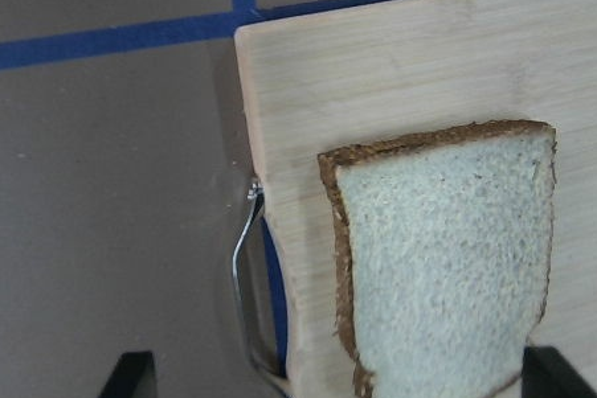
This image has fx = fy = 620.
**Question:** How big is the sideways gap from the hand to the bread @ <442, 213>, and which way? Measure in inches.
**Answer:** Right: 2.2 inches

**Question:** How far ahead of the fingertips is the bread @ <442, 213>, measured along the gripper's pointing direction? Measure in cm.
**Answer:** 11.0 centimeters

